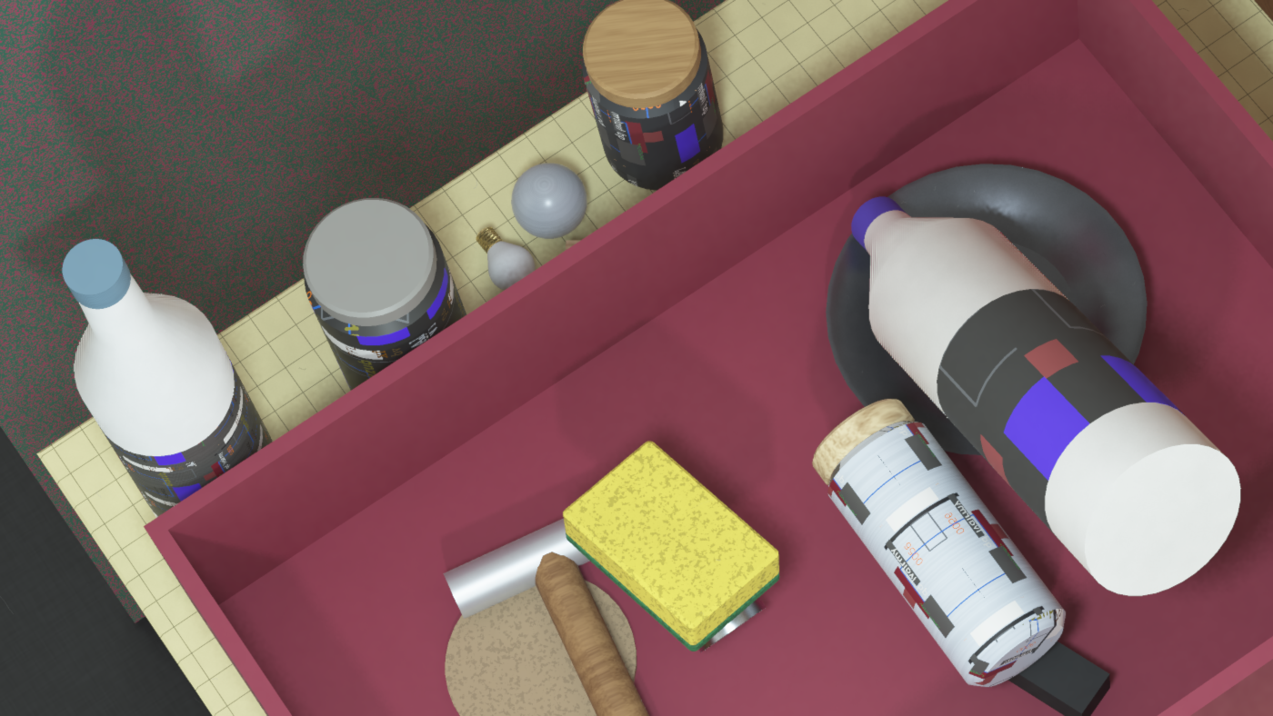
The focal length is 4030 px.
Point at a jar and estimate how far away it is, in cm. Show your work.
Location: (377, 284)
Endpoints: (343, 205), (410, 350)
Size in pixels = sqrt((410 - 343)^2 + (350 - 205)^2) = 160 px
Actual size ≈ 8.5 cm
Depth = focal length * actual size / size in pixels = 4030 * 8.5 / 160 = 214.1 cm
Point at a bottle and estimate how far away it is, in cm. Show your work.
Location: (1047, 399)
Endpoints: (972, 444), (1093, 325)
Size in pixels = sqrt((1093 - 972)^2 + (444 - 325)^2) = 170 px
Actual size ≈ 8.6 cm
Depth = focal length * actual size / size in pixels = 4030 * 8.6 / 170 = 203.9 cm
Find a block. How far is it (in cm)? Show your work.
Location: (1065, 681)
Endpoints: (1035, 662), (1099, 703)
Size in pixels = sqrt((1099 - 1035)^2 + (703 - 662)^2) = 76 px
Actual size ≈ 4.0 cm
Depth = focal length * actual size / size in pixels = 4030 * 4.0 / 76 = 212.1 cm
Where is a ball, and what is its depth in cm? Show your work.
Location: (549, 201)
Endpoints: (511, 200), (586, 200)
Size in pixels = 586 - 511 = 75 px
Actual size ≈ 4.2 cm
Depth = focal length * actual size / size in pixels = 4030 * 4.2 / 75 = 225.7 cm
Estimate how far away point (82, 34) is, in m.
2.371
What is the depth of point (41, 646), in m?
3.026
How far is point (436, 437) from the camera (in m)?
2.199
